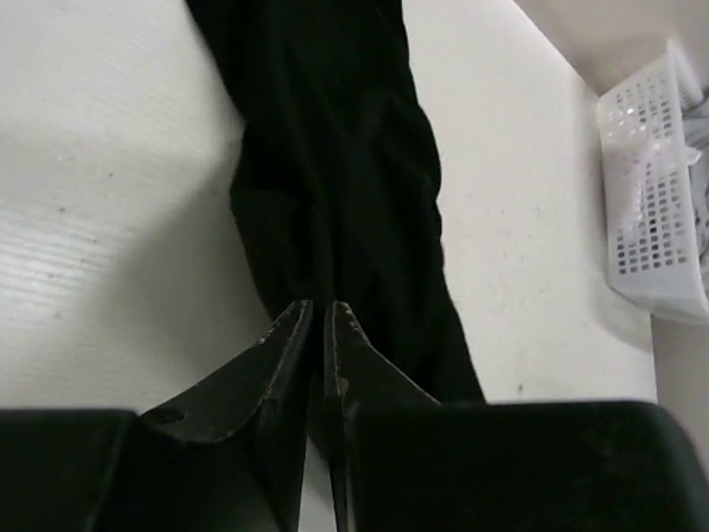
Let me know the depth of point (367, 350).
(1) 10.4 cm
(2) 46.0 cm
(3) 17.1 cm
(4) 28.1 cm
(1) 10.4 cm

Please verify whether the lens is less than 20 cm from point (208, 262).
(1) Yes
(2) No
(2) No

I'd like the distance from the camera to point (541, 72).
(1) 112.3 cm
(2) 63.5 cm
(2) 63.5 cm

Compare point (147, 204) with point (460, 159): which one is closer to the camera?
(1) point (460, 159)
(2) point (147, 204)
(2) point (147, 204)

